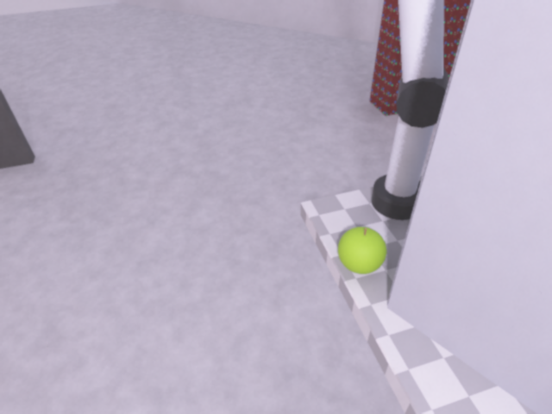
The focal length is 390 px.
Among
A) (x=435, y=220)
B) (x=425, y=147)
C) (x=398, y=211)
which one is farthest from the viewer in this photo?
(x=398, y=211)

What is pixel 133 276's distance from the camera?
1.36m

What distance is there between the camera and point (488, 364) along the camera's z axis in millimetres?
396

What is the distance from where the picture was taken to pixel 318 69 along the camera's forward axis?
2672 millimetres

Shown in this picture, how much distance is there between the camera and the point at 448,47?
200.3 centimetres

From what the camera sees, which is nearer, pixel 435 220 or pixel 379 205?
pixel 435 220

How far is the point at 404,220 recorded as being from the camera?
58.7cm

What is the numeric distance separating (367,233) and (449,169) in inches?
7.16

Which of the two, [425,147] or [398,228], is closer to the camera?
[425,147]

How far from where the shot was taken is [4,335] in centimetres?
119.9

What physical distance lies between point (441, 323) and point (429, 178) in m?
0.17

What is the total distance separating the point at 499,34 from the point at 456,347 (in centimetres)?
31.3

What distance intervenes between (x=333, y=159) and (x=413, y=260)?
1498 millimetres

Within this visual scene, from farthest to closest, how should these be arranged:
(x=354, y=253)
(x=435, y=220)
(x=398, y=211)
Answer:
1. (x=398, y=211)
2. (x=354, y=253)
3. (x=435, y=220)

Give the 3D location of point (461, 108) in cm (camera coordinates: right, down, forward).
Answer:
(13.7, -7.3, 28.9)

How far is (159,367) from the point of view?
3.646 ft

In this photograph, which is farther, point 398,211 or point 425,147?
point 398,211

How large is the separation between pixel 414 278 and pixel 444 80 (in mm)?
238

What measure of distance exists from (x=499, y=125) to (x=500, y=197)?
0.06 m

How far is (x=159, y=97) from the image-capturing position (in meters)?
2.41

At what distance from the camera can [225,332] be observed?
119.0cm

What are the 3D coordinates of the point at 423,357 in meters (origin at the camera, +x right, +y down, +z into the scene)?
(0.161, 0.163, 0.425)

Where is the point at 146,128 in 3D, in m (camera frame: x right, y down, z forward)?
(-0.703, -0.423, 2.122)
